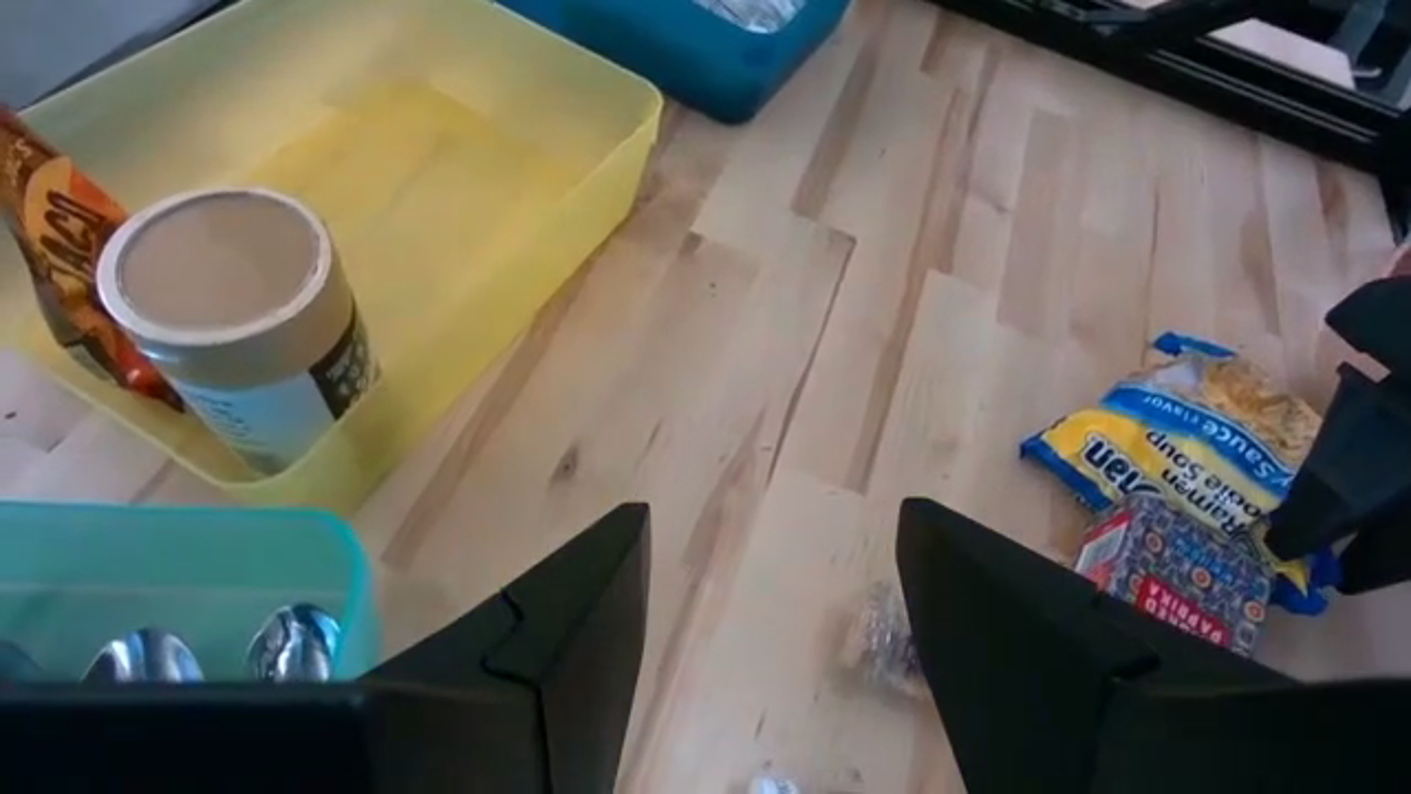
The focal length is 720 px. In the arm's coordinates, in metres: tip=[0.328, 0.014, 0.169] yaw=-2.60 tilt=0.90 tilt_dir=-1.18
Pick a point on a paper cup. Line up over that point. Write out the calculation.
Paper cup: pixel (232, 312)
Going straight down, the gripper lands at: (651, 707)
Error right in the picture ≈ -0.130 m
Error up in the picture ≈ 0.082 m
Picture right, in the arm's axes = (cos(yaw), sin(yaw)) = (cos(-2.60), sin(-2.60)) = (-0.857, -0.516)
Picture up, in the arm's axes = (-sin(yaw), cos(yaw)) = (0.516, -0.857)
Move = error right · picture right + error up · picture up = -0.130 · (-0.857, -0.516) + 0.082 · (0.516, -0.857) = (0.154, -0.003) m
New position = tip + move = (0.328, 0.014) + (0.154, -0.003) = (0.482, 0.011) m
Length of the move = √(0.154² + (-0.003)²) = 0.154 m
Lined up to begin with (within 0.02 m)? 0.154 ≥ 0.02, so no
